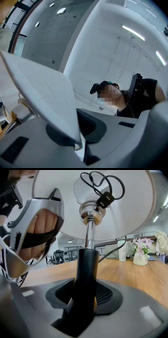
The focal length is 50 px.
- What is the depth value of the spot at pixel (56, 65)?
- Approx. 1.94m
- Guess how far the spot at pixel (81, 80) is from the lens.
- Approx. 2.45m
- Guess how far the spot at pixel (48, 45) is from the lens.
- Approx. 1.81m
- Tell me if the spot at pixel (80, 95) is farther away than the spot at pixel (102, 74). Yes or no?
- Yes
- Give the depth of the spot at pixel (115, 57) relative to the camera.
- Approx. 2.00m
